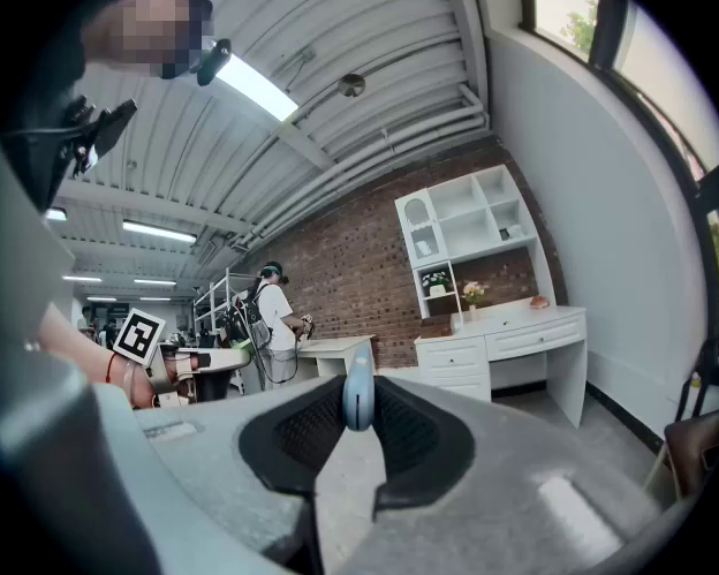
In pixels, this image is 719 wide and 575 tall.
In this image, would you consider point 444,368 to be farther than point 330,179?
No

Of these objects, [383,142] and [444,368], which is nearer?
[444,368]

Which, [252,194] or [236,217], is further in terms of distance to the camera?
[236,217]

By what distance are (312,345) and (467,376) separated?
1.409 meters

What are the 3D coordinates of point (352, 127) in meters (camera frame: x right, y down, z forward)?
(-0.083, -1.762, 1.508)

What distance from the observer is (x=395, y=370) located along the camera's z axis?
1688 millimetres

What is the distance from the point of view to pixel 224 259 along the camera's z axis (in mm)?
3202

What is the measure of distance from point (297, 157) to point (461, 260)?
7.104 ft

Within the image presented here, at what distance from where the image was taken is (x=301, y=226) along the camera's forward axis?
8.264 feet

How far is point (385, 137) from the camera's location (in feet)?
4.558

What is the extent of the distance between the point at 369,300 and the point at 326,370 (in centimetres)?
85.0

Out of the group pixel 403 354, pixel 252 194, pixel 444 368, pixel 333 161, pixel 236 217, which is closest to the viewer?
pixel 444 368

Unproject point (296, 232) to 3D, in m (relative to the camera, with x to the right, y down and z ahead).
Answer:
(-0.981, -0.866, 2.557)

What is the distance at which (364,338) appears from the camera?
1.729m

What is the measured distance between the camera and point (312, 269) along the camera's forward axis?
7.640 feet

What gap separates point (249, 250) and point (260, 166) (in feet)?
6.634

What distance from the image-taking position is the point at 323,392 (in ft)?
0.267

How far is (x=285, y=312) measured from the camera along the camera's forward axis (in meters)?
1.314

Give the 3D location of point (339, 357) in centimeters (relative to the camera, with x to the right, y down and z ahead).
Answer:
(-16.4, 57.1, 134.4)

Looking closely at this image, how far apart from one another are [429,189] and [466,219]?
40.4 cm

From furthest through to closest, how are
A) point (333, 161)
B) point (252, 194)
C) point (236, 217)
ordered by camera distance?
point (236, 217), point (252, 194), point (333, 161)

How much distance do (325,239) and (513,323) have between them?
7.094 feet

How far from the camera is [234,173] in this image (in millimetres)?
1730
